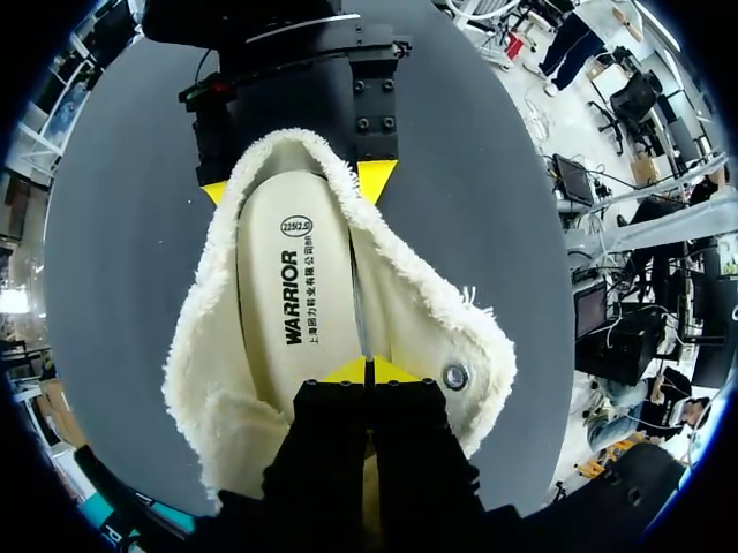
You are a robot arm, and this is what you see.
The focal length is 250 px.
sensor-to-seated insole @ (294, 311) distance = 115 mm
the seated insole @ (294, 311) / the spot at pixel (202, 355) distance = 54 mm
depth reading for the spot at pixel (548, 285) = 170 mm
depth to the spot at pixel (283, 207) = 119 mm
